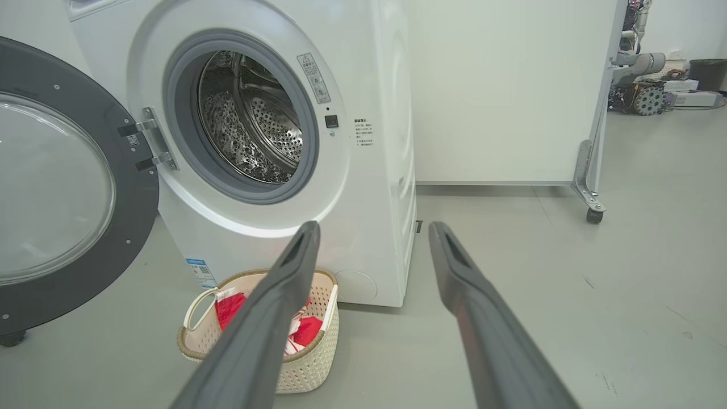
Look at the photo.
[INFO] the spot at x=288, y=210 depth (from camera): 0.604 m
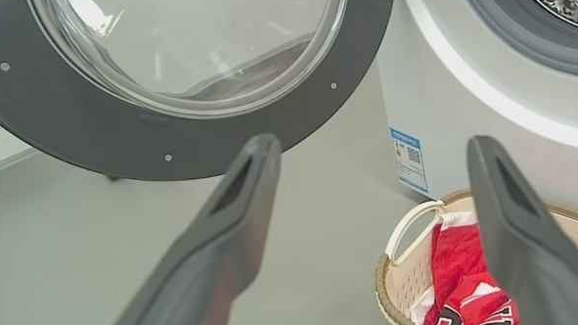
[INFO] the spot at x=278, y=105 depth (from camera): 0.548 m
